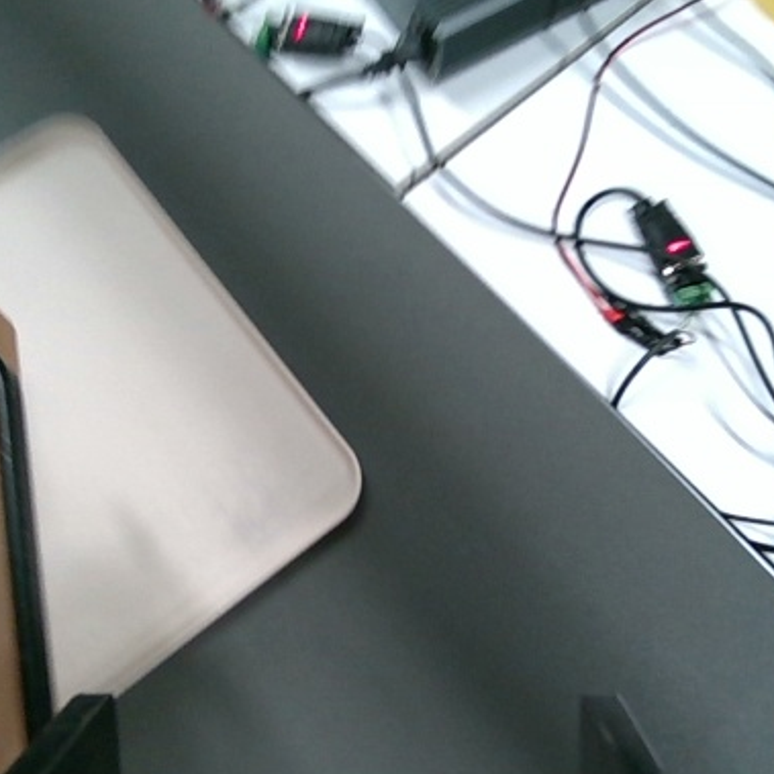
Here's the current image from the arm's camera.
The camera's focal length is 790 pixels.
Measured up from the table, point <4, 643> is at 30.7 centimeters.
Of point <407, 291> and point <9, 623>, point <9, 623> is higher.
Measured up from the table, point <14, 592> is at 30.3 centimeters.
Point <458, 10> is 3.4 centimeters above the table.
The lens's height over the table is 53.2 centimeters.
